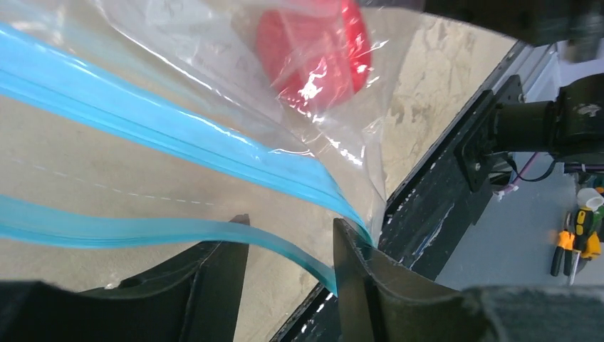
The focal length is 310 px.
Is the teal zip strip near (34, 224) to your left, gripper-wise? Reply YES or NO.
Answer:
YES.
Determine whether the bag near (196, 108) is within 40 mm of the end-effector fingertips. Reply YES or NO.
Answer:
NO.
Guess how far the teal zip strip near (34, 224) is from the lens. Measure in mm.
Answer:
About 142 mm.
